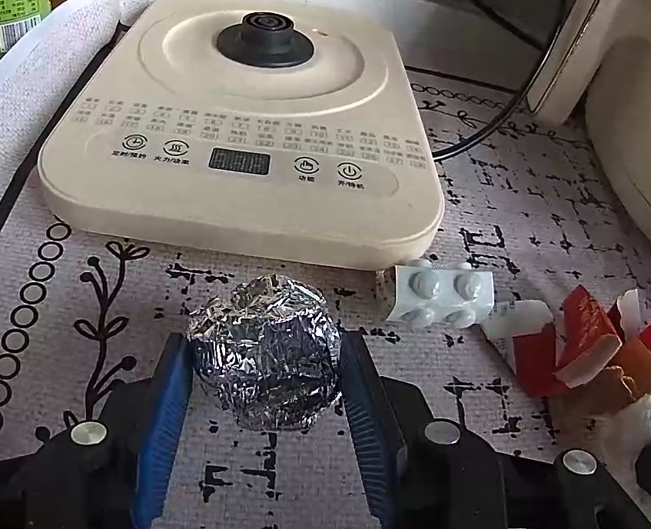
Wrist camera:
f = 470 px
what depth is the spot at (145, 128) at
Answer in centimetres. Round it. 19
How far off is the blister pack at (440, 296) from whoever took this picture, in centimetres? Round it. 17
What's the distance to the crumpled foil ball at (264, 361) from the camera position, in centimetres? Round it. 11
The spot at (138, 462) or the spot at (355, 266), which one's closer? spot at (138, 462)
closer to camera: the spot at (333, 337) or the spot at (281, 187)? spot at (333, 337)
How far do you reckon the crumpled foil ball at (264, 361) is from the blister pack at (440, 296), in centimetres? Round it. 8
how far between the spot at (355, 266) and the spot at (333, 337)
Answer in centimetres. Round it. 6
